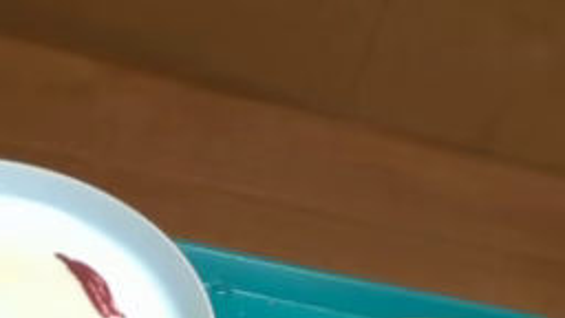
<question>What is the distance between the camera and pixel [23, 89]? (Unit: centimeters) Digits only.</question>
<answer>51.5</answer>
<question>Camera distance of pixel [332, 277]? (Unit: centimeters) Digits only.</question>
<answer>40.0</answer>
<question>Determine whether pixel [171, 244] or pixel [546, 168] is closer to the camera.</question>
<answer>pixel [171, 244]</answer>
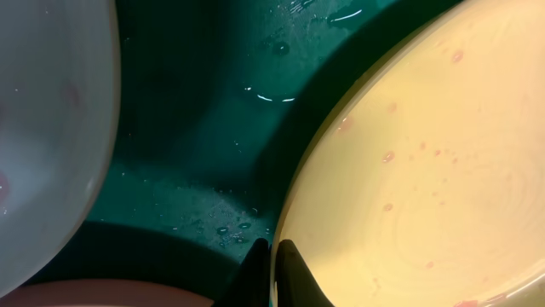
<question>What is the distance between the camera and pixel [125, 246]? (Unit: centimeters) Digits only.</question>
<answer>10.2</answer>
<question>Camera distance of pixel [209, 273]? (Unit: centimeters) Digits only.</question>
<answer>11.4</answer>
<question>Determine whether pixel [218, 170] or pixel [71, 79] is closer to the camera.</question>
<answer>pixel [71, 79]</answer>
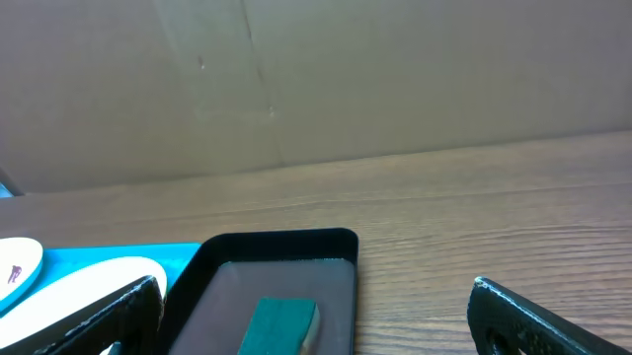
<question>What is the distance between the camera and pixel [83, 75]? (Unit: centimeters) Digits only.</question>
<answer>62.2</answer>
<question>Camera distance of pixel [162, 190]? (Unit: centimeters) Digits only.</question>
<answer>66.1</answer>
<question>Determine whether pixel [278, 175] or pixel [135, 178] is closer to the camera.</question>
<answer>pixel [278, 175]</answer>
